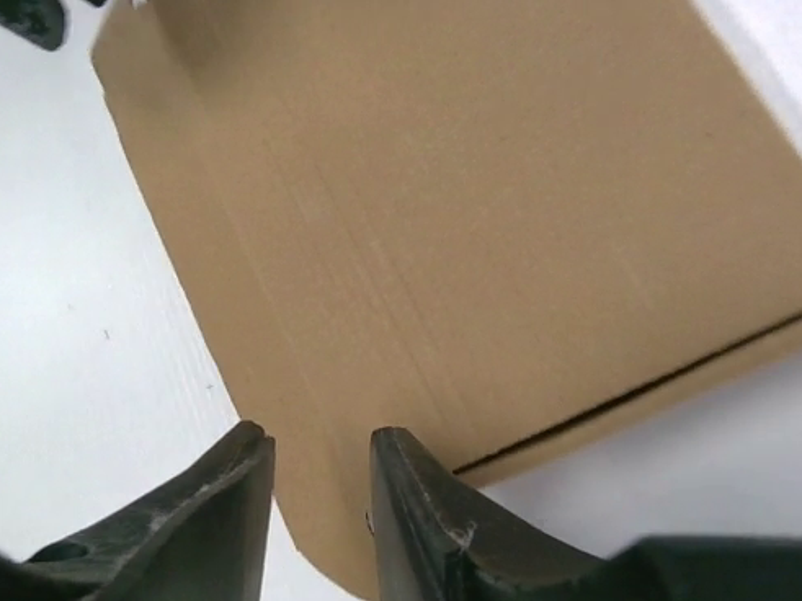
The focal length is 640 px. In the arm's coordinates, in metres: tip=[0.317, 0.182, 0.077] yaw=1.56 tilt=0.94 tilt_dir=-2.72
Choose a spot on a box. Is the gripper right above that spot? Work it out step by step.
Box: at (495, 214)
Spot straight below the gripper: (384, 420)
Error right in the picture ≈ 0.031 m
Error up in the picture ≈ 0.054 m
Picture right, in the arm's axes = (cos(yaw), sin(yaw)) = (cos(1.56), sin(1.56)) = (0.011, 1.000)
Picture up, in the arm's axes = (-sin(yaw), cos(yaw)) = (-1.000, 0.011)
Move = error right × picture right + error up × picture up = 0.031 × (0.011, 1.000) + 0.054 × (-1.000, 0.011) = (-0.054, 0.032) m
Target = tip + move = (0.317, 0.182) + (-0.054, 0.032) = (0.263, 0.214) m
Length of the move = √((-0.054)² + 0.032²) = 0.063 m
Lined up (within 0.02 m)? 0.063 ≥ 0.02, so no
